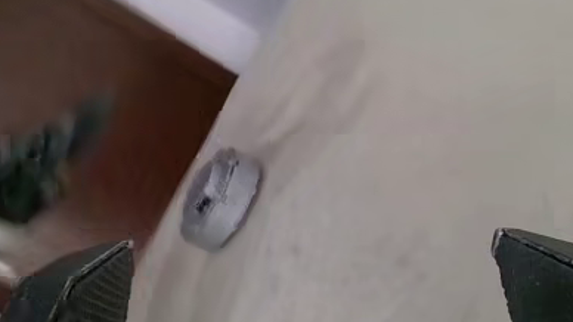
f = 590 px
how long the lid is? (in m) approx. 0.094 m
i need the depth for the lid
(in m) approx. 0.510 m
